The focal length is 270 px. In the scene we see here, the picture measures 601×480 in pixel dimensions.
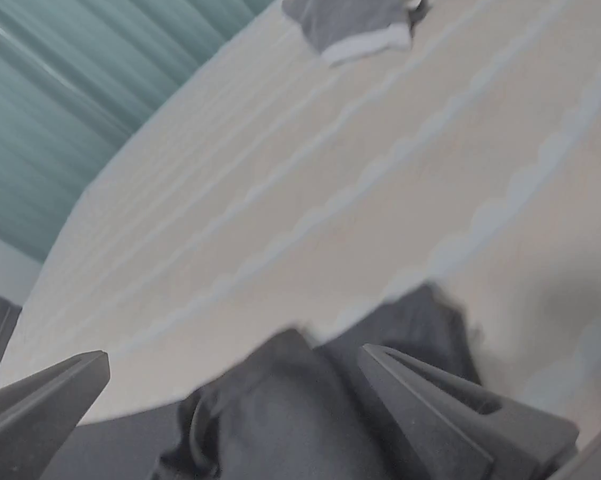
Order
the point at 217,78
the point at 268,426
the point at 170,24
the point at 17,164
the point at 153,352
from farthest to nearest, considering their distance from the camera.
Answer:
the point at 17,164, the point at 170,24, the point at 217,78, the point at 153,352, the point at 268,426

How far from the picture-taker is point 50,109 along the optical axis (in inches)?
41.02

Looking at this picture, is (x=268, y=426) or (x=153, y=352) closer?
(x=268, y=426)

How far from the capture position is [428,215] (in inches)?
6.25

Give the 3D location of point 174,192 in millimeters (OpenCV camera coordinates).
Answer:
(-187, -71, 378)

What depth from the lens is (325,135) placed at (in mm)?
247

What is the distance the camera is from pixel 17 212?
1.356 metres

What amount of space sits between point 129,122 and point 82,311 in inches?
54.29

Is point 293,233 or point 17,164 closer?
point 293,233

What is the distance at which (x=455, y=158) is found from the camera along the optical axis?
0.543ft

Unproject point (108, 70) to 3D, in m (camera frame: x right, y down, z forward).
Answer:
(-0.973, -0.909, 1.047)

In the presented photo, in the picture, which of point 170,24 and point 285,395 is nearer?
point 285,395

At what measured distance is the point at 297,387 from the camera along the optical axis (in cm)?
12.8

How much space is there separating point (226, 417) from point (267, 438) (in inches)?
1.30

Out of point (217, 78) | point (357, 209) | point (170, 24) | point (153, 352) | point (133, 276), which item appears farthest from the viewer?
point (170, 24)

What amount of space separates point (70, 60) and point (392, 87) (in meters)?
1.649

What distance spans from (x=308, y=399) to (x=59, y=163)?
199.8cm

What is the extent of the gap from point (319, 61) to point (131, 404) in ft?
1.483

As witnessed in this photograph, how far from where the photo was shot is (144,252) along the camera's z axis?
32.6 cm

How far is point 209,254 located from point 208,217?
2.14 inches

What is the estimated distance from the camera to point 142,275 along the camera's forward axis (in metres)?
0.298

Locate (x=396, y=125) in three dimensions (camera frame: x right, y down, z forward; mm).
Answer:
(78, -86, 205)

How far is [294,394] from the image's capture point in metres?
0.126
